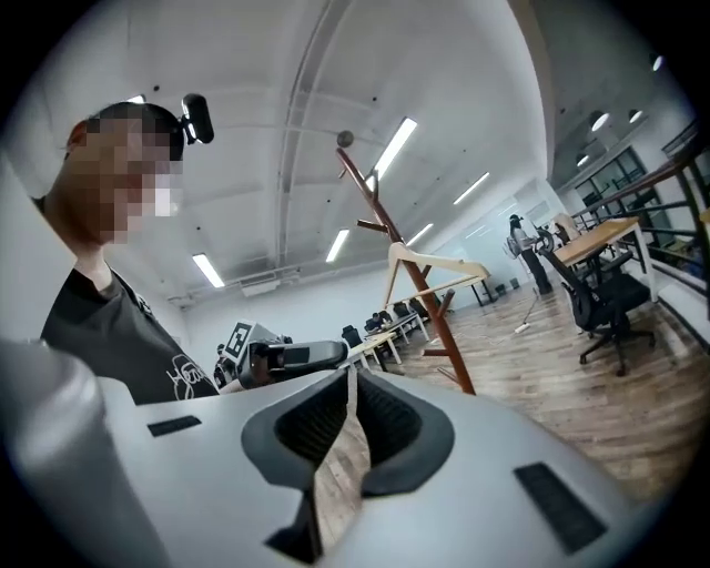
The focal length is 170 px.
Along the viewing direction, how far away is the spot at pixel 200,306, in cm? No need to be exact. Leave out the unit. 337
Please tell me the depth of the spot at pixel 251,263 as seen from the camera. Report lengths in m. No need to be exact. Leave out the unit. 3.66
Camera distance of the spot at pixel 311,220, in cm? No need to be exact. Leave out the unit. 355
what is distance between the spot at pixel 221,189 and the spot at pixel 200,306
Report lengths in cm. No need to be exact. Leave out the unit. 323
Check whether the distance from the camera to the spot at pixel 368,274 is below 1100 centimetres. Yes.
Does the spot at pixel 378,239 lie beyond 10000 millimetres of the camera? No.
